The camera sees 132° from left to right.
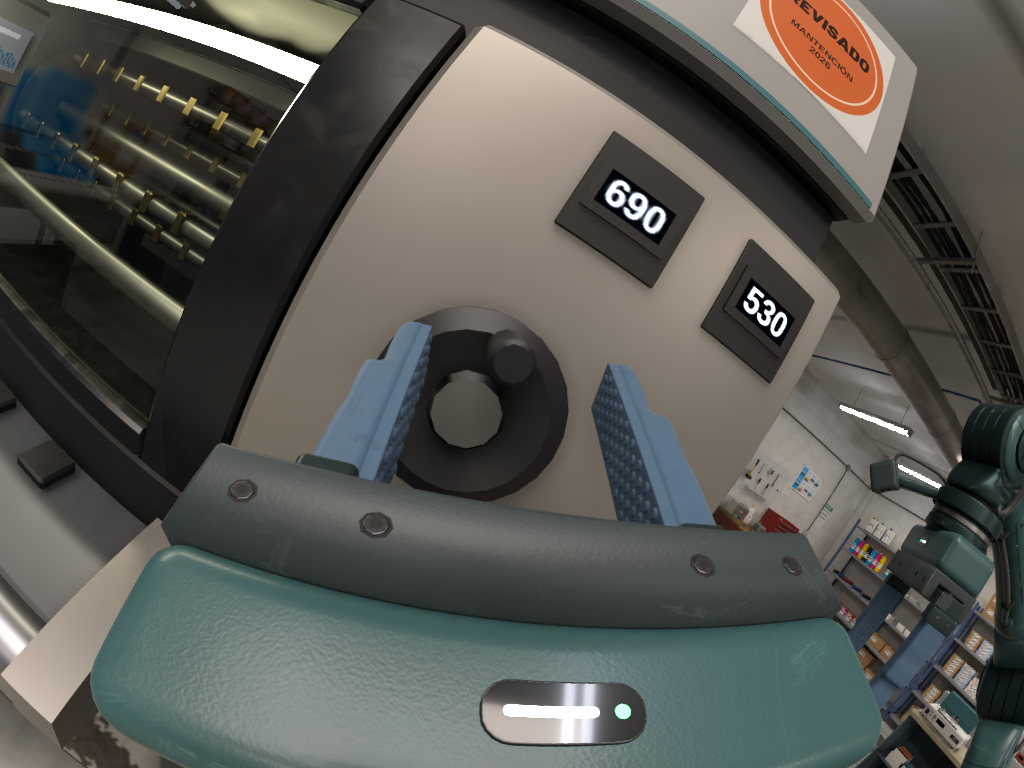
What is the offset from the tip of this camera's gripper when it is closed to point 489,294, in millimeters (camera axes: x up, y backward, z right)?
(38, -60, -12)

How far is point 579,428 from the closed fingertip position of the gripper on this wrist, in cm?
8.9

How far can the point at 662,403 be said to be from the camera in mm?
230

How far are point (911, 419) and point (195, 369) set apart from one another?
20.183 ft

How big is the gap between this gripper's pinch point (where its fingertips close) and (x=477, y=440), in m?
0.051

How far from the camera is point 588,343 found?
22.1cm

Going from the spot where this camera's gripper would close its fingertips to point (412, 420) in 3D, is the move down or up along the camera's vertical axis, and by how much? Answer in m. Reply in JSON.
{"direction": "down", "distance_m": 0.021}

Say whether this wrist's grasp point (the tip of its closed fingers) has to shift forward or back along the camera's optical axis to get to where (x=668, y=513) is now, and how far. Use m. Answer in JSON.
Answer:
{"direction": "back", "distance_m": 0.061}

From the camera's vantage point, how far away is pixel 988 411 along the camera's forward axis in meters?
0.201

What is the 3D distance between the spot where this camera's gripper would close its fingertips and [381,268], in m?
0.098

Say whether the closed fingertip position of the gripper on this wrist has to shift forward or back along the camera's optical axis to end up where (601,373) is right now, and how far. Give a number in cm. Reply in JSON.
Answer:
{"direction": "forward", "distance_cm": 7.2}

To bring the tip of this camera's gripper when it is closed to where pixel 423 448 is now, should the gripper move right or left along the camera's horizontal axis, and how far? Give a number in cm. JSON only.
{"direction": "left", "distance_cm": 4.0}

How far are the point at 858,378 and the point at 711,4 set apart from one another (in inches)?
221.54

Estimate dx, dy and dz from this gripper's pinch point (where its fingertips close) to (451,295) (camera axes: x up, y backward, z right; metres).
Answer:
(0.038, -0.059, -0.031)

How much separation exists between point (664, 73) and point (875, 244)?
2920 mm

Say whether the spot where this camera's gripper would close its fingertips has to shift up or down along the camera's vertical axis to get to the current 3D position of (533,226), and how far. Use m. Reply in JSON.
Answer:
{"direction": "up", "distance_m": 0.071}

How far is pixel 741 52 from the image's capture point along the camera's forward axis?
19.1 cm

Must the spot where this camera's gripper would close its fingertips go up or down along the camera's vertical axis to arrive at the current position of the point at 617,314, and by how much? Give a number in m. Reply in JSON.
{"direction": "up", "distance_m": 0.030}

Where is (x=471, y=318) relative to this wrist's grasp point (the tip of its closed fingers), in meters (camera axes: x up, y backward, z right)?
(0.022, -0.029, -0.018)

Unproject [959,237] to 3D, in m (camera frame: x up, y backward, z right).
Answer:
(0.612, -1.112, 1.870)
